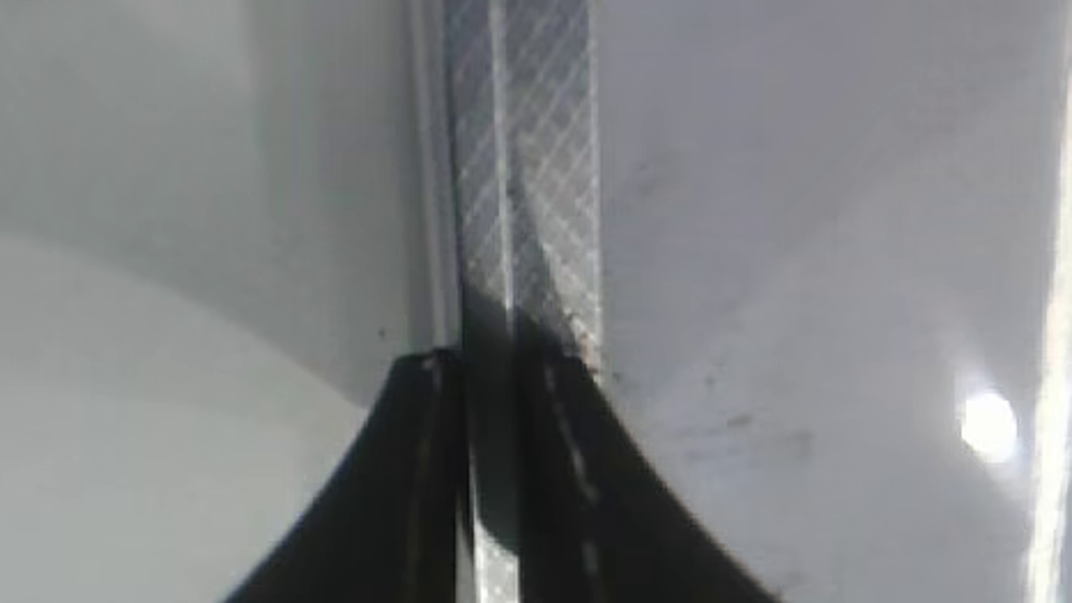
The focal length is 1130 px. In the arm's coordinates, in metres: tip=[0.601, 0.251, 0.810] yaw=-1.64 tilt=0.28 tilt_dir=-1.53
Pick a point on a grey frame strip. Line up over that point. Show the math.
Grey frame strip: pixel (514, 40)
Where the gripper would land: (490, 440)
Gap right in the picture ≈ 0.000 m
Gap up in the picture ≈ 0.044 m
Picture right, in the arm's axes = (cos(yaw), sin(yaw)) = (cos(-1.64), sin(-1.64)) = (-0.069, -0.998)
Picture up, in the arm's axes = (-sin(yaw), cos(yaw)) = (0.998, -0.069)
Move = gap right * picture right + gap up * picture up = 0.000 * (-0.069, -0.998) + 0.044 * (0.998, -0.069) = (0.044, -0.003) m
Target = tip + move = (0.601, 0.251) + (0.044, -0.003) = (0.645, 0.248) m
Distance to move = sqrt(0.044^2 + (-0.003)^2) = 0.044 m
Lined up before the move (within 0.02 m)? 0.044 >= 0.02, so no
